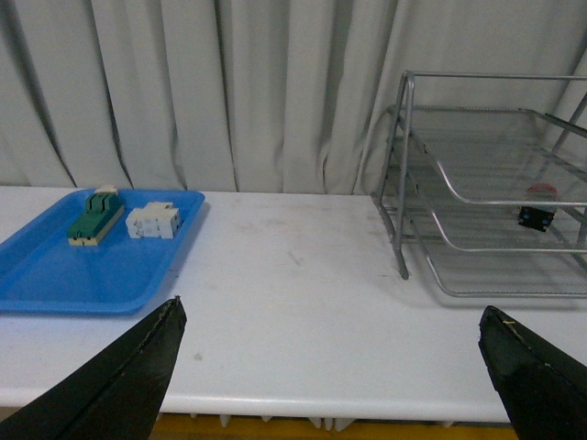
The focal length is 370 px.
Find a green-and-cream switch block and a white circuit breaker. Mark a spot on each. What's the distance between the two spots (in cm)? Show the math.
Green-and-cream switch block: at (96, 217), depth ~ 62.2 cm
White circuit breaker: at (153, 221), depth ~ 60.8 cm
Gap across the image ~ 10.3 cm
Depth gap = 62.2 - 60.8 = 1.4 cm
Straight-line distance = sqrt(gap across the image**2 + depth gap**2) = sqrt(10.3**2 + 1.4**2) = 10.4 cm
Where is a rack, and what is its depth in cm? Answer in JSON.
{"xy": [401, 175], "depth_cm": 54.1}
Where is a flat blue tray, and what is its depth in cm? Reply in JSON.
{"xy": [55, 276], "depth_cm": 53.4}
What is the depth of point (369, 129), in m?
0.680
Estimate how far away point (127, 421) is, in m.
0.074
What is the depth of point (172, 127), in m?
0.699
